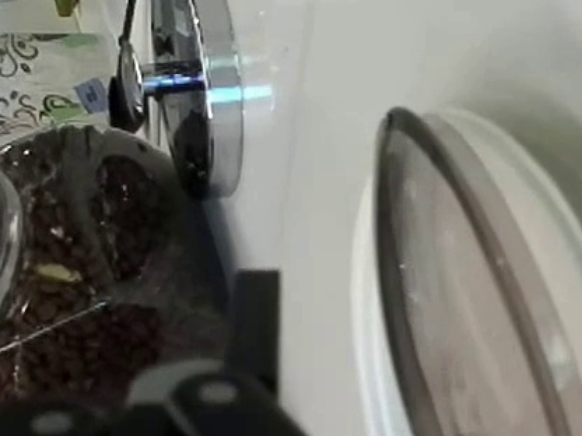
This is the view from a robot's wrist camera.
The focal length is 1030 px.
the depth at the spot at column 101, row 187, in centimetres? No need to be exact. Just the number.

56

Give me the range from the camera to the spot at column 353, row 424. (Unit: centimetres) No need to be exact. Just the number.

39

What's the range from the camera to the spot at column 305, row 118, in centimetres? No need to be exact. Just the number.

39

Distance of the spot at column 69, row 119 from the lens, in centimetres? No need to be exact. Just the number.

82

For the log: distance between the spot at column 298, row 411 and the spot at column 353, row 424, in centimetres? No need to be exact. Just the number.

8

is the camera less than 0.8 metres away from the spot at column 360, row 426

yes

